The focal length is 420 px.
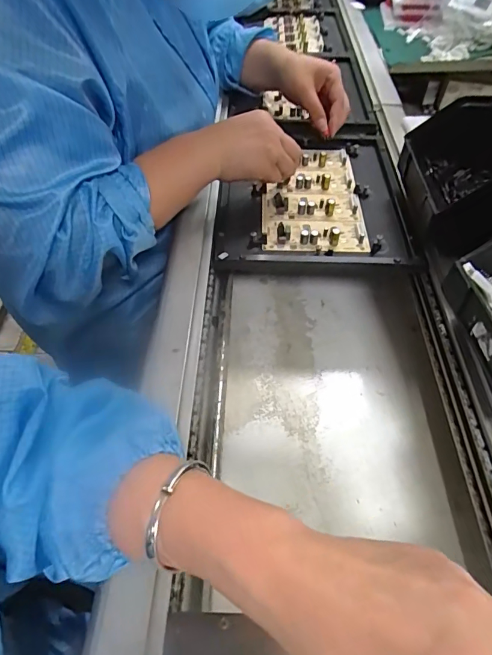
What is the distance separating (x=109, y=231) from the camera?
0.39m

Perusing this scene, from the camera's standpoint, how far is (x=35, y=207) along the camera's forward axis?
14.40 inches

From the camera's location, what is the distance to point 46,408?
26.8cm

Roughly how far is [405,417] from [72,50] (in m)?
0.49

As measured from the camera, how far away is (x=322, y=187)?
569mm

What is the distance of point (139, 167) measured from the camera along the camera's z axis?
433 millimetres

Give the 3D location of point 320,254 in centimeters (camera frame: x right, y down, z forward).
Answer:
(8.4, -8.2, 47.7)

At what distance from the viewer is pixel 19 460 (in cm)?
25.2

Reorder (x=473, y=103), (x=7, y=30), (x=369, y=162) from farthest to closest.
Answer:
(x=369, y=162) → (x=473, y=103) → (x=7, y=30)

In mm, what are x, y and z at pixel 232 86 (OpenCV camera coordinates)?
(-23, -406, 712)

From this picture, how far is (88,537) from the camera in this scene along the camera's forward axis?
0.831ft

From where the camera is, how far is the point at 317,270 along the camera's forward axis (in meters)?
0.62

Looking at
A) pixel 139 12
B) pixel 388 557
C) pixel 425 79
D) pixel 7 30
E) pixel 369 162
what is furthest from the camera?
pixel 425 79

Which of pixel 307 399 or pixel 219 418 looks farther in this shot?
pixel 307 399

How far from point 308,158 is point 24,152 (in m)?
0.39

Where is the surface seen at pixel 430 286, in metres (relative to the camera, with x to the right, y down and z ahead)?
(0.204, -0.045, 0.466)

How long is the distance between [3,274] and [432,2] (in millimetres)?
1064

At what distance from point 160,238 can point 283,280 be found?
0.595 feet

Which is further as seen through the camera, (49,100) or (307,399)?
(307,399)

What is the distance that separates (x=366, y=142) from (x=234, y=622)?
63.6 cm

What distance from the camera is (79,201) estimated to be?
0.39 metres

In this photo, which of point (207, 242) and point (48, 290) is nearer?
point (48, 290)

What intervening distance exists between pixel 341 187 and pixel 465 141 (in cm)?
15.6
